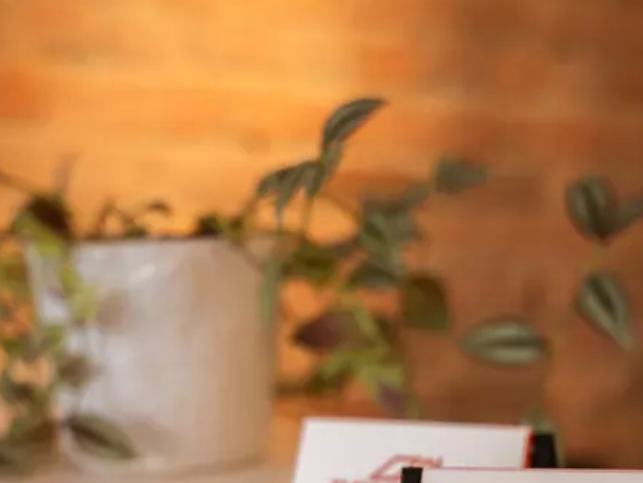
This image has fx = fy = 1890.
Q1. Could you estimate how far the white ceramic planter is from the camera?
A1. 854mm.

